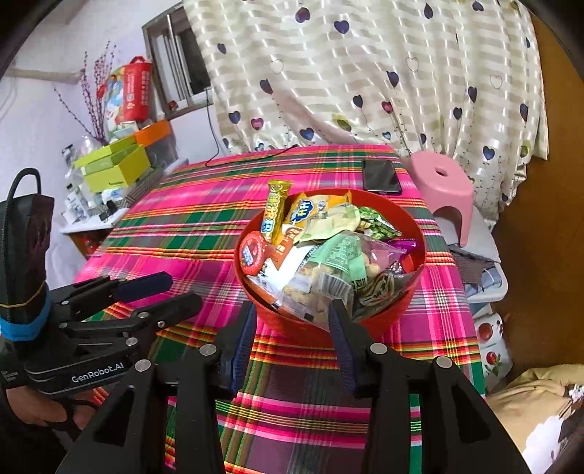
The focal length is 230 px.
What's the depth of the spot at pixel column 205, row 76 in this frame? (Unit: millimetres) approximately 692 millimetres
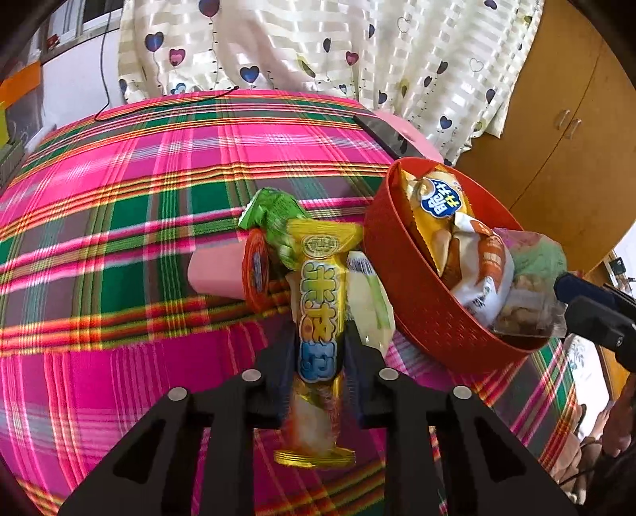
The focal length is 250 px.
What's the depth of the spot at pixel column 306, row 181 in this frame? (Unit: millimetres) approximately 235 millimetres
